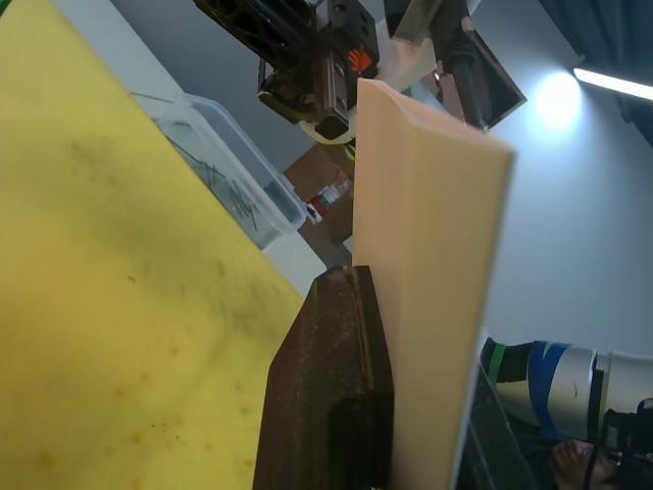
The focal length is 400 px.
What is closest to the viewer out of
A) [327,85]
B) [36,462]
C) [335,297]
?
[335,297]

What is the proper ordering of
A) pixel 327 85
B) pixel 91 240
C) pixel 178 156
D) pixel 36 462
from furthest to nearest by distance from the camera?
pixel 178 156, pixel 91 240, pixel 327 85, pixel 36 462

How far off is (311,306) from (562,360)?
0.293m

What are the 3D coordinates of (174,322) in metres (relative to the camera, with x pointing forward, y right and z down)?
(0.241, -0.092, 0.045)

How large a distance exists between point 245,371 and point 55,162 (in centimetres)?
17.3

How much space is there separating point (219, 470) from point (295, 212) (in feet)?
1.080

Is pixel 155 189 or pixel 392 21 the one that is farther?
pixel 155 189

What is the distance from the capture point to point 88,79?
324mm

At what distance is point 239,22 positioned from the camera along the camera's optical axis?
17.3cm

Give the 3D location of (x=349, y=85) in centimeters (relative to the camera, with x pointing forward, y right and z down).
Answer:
(19.2, 1.0, -7.7)

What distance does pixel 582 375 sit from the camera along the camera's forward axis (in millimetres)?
283

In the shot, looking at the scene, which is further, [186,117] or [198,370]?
[186,117]

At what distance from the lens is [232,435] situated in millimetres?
224

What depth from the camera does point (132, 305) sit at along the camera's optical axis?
221 millimetres

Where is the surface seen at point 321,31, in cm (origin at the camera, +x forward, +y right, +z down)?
(18.5, -0.3, -10.0)

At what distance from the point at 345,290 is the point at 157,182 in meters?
0.288

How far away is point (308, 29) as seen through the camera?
0.185 meters

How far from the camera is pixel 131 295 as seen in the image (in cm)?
22.5

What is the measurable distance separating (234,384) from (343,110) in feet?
0.574

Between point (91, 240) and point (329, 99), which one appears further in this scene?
point (91, 240)

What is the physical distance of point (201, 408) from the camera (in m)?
0.217

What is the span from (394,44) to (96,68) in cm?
28.1

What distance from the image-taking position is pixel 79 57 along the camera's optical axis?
33.1 cm
